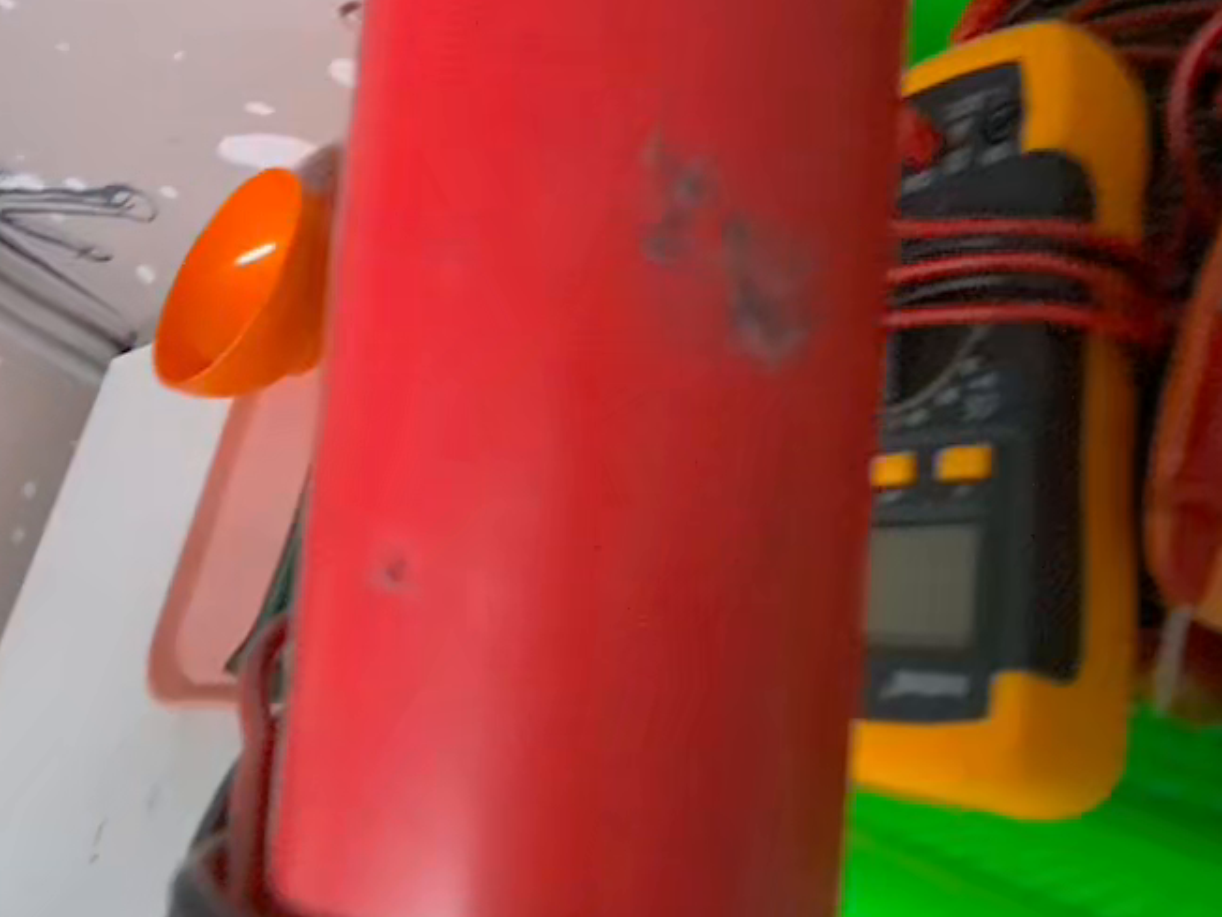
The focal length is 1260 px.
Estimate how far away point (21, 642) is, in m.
0.71
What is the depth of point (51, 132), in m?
0.72
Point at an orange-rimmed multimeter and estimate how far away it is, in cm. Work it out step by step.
Position in the image: (999, 466)
Endpoints: (987, 809), (1039, 23)
Apparent size = √((1039 − 987)² + (809 − 23)²) = 788 px
Physical size ≈ 13.8 cm
Distance = focal length × physical size / apparent size = 1260 × 13.8 / 788 = 22.1 cm
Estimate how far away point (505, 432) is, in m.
0.06
